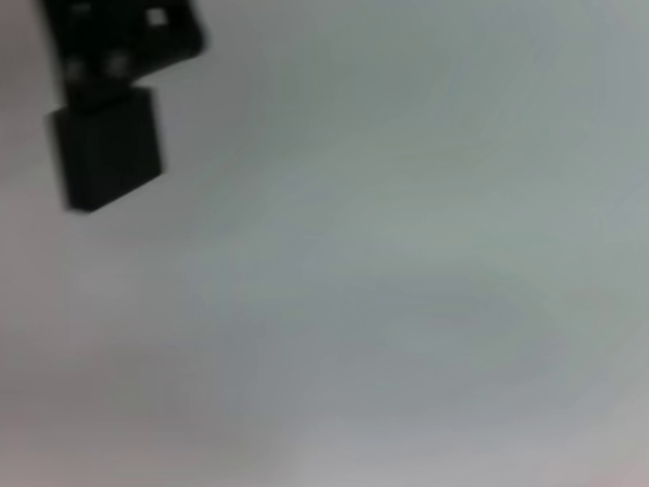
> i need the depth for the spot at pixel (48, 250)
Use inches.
Approximately 10.7 in
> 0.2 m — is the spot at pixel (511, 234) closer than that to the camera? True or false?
False
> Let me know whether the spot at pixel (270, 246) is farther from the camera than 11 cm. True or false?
True
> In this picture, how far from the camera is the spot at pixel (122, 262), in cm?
Approximately 26.6 cm
